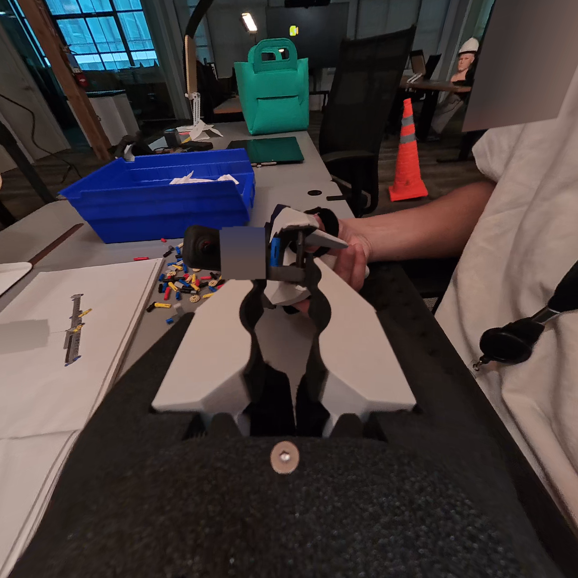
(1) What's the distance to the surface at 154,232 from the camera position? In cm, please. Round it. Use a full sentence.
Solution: The camera sees the surface at 154,232 at a depth of 45 centimeters.
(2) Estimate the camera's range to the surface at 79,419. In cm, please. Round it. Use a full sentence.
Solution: Relative to the camera, the surface at 79,419 sits at a depth of 22 centimeters.
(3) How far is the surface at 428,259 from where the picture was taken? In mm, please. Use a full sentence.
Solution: The surface at 428,259 appears at a camera distance of 380 millimeters.
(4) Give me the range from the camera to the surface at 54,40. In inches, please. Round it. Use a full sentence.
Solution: Relative to the camera, the surface at 54,40 sits at a depth of 111 inches.
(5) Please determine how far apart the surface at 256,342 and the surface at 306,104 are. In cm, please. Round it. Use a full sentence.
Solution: The estimated distance from the surface at 306,104 to the surface at 256,342 is 137 centimeters.
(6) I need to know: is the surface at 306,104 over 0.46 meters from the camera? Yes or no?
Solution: yes
